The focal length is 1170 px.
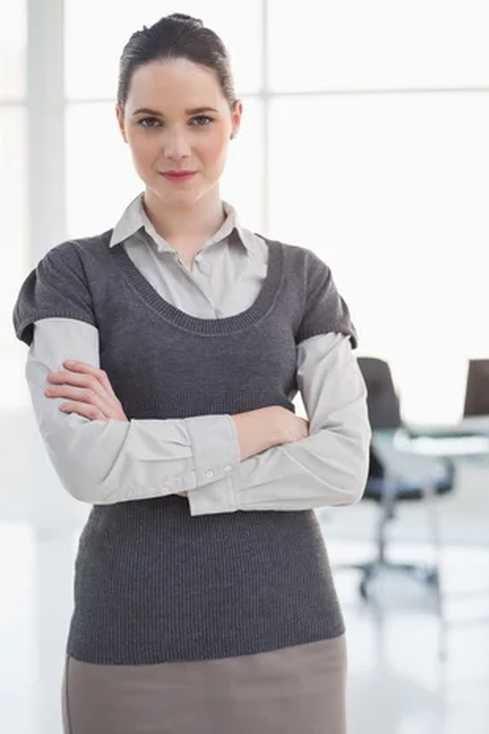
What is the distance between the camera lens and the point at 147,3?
24.7 feet

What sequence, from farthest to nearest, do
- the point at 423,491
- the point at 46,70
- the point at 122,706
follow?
1. the point at 46,70
2. the point at 423,491
3. the point at 122,706

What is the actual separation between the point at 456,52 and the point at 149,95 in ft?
19.5

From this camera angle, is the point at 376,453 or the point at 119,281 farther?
the point at 376,453

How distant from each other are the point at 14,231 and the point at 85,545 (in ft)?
20.9

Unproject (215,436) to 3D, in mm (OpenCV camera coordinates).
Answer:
(-42, 100, 1678)

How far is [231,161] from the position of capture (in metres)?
7.52

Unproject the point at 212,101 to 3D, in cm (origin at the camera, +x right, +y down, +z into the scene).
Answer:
(-5, -38, 169)

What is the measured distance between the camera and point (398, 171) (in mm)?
7412

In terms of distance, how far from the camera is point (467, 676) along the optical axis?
173 inches

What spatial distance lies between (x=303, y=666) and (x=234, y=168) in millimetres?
6129

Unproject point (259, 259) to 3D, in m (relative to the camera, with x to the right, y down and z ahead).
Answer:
(0.02, -0.17, 1.83)

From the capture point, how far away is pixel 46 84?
731 cm

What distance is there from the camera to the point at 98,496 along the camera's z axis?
5.44 feet

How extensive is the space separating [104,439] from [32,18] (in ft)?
19.8

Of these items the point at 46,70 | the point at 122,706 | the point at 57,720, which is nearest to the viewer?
the point at 122,706

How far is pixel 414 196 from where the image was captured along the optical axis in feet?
24.3

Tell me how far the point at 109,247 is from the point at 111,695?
65 centimetres

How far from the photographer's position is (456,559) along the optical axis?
21.3ft

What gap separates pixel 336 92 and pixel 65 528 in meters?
3.21

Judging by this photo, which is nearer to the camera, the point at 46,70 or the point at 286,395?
the point at 286,395

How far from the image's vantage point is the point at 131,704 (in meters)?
1.64

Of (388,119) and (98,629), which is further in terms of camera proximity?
(388,119)
